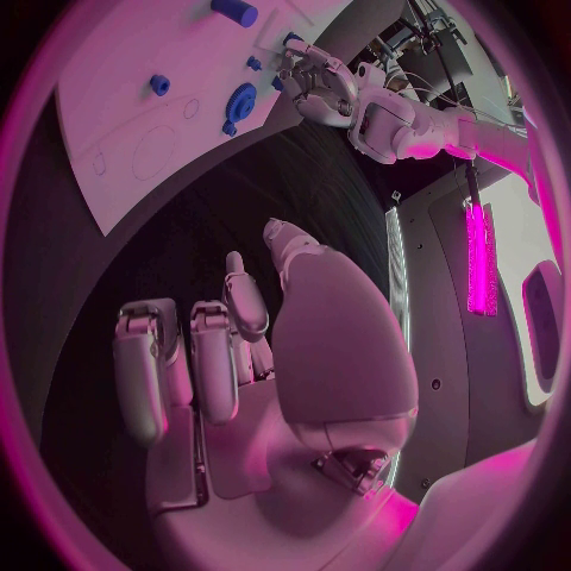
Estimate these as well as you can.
The surface at (162,175) or the surface at (312,190), farther from camera?
Answer: the surface at (312,190)
Could you estimate how far the surface at (231,117) is from the camera? Report lengths in cm.
Answer: 20cm
what's the real distance the surface at (387,273) to the surface at (231,117)
Report lengths in cm.
Answer: 213cm
What is the distance between the surface at (170,155) and the surface at (377,194), measured point to point? Report lengths in cm.
Answer: 320cm
What's the depth of the surface at (313,202) in this frame? Report lengths in cm.
Answer: 104cm
